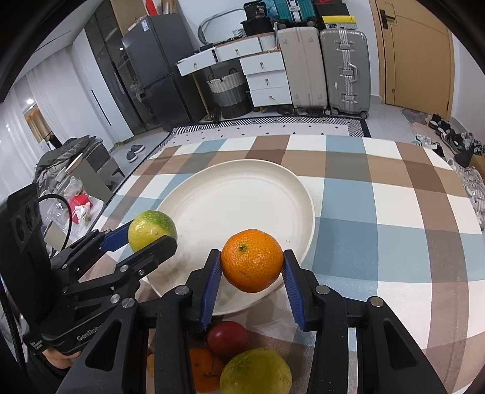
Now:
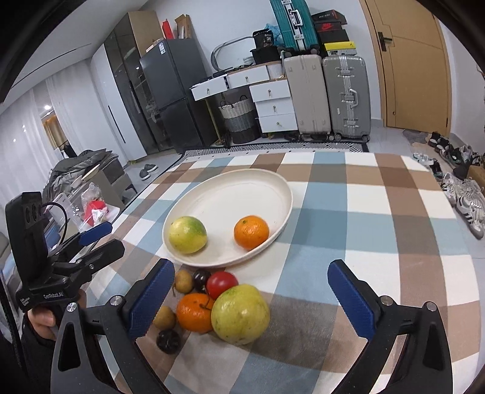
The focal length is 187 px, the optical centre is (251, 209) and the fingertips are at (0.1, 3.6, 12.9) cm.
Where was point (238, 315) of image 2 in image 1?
out of view
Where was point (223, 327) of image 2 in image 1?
out of view
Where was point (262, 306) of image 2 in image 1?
[285, 380]
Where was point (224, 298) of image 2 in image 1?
[236, 376]
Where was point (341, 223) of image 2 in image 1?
[370, 240]
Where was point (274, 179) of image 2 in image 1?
[283, 175]
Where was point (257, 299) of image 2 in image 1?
[279, 375]
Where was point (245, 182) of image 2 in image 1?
[245, 177]
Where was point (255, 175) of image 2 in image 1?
[258, 168]
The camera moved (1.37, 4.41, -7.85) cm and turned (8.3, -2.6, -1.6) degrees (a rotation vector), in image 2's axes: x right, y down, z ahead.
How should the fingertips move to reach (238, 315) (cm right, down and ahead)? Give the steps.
In image 1: out of view, so can't triangulate
Depth by eye ~ 13.3 cm
Right of the camera ~ -1.0 cm
Down from the camera ~ 8.6 cm
From the fingertips = (right, down, depth) - fingertips = (-1.0, 8.6, 13.3) - (0.1, 3.6, 12.9) = (-1.1, 5.0, 0.4) cm
Between the fingers? no
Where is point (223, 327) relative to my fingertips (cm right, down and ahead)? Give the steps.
In image 1: out of view, so can't triangulate
Depth by eye ~ 13.1 cm
Right of the camera ~ -2.4 cm
Down from the camera ~ 9.8 cm
From the fingertips = (right, down, depth) - fingertips = (-2.4, 9.8, 13.1) - (0.1, 3.6, 12.9) = (-2.5, 6.2, 0.2) cm
Between the fingers? no
